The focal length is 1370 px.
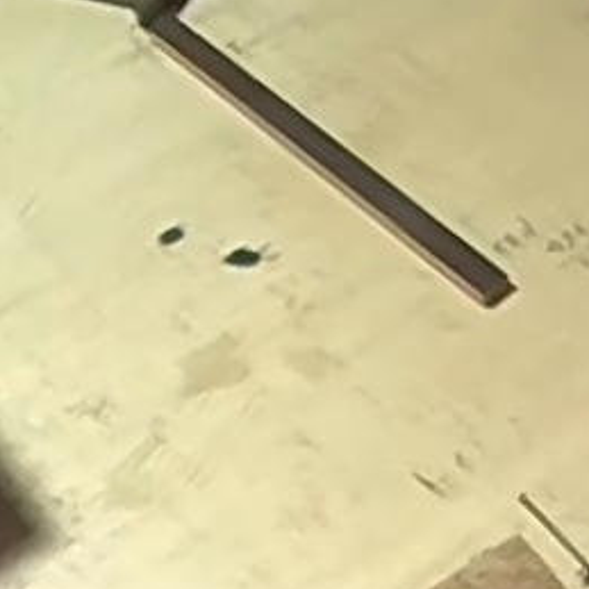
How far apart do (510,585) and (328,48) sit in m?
0.44

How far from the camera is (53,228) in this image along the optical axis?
33.03 inches

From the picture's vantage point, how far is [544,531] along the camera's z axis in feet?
2.19

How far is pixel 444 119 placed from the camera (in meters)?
0.84

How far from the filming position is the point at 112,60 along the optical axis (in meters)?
0.91

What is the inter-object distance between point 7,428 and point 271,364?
0.478 feet

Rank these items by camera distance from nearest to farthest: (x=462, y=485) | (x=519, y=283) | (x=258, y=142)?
(x=462, y=485)
(x=519, y=283)
(x=258, y=142)

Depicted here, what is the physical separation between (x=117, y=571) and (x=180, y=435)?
81 mm

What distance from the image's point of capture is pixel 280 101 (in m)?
0.85

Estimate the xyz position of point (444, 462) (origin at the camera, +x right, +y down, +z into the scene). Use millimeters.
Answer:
(77, 87, 701)

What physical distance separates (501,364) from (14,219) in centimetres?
31.4

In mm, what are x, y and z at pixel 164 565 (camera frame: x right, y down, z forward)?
(-65, 137, 693)

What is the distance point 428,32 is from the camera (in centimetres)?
89.1

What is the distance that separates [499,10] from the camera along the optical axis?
35.37 inches

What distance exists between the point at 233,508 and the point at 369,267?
165mm

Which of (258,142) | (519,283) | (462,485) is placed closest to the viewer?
(462,485)

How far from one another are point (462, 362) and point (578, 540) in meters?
0.12

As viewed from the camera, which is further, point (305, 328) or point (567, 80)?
point (567, 80)

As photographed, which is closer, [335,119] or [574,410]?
[574,410]

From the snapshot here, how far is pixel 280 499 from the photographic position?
0.70 metres

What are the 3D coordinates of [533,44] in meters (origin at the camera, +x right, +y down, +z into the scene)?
(0.152, -0.159, 0.870)

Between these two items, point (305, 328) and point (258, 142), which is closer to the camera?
point (305, 328)

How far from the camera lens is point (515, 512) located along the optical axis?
0.68m
